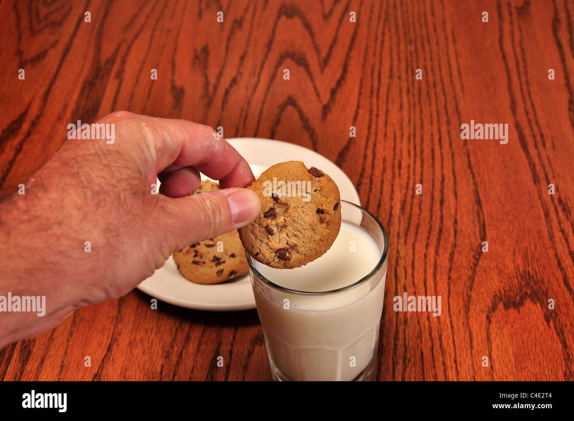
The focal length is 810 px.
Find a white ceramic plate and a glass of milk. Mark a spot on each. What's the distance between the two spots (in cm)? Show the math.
White ceramic plate: pixel (241, 285), depth ≈ 55.0 cm
Glass of milk: pixel (326, 305), depth ≈ 45.5 cm
Difference across the image ≈ 5.3 cm
Depth difference = 55.0 - 45.5 = 9.5 cm
Distance = √(difference across the image² + depth difference²) = √(5.3² + 9.5²) = 10.9 cm
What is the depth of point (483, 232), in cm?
59.9
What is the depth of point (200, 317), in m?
0.552
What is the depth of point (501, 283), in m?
0.562
